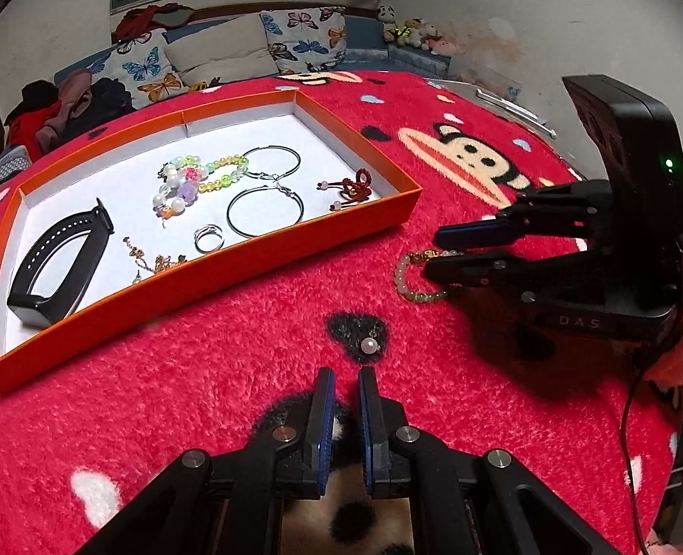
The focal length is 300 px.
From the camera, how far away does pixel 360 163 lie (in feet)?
0.71

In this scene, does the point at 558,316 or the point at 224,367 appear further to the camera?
the point at 224,367

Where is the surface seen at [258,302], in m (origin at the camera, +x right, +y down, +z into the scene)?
(-0.042, 0.013, 0.148)

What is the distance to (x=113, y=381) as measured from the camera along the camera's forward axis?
10.8 cm

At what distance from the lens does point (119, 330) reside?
119 millimetres

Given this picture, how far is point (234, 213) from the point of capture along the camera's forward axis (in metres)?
0.18

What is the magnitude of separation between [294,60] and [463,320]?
184.4cm

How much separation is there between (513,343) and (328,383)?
0.391ft

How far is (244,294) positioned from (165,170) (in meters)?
0.13

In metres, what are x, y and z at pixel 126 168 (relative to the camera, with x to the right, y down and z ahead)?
(-0.188, -0.099, 0.201)

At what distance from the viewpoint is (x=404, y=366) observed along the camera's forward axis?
0.14 meters

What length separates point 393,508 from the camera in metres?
0.10

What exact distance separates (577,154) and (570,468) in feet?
6.47

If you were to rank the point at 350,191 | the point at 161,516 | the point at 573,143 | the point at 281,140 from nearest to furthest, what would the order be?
the point at 161,516 < the point at 350,191 < the point at 281,140 < the point at 573,143

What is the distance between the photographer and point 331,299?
157mm

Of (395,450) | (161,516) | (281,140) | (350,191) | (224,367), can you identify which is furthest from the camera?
(281,140)

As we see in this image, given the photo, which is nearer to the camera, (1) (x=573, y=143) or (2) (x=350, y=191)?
(2) (x=350, y=191)

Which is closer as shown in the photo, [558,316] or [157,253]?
[558,316]

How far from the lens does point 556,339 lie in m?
0.16

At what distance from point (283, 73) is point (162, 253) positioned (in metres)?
1.75

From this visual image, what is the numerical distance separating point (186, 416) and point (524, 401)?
0.17 meters

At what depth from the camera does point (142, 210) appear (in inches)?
6.81

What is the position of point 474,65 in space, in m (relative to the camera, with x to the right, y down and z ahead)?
(0.863, -1.426, 1.479)
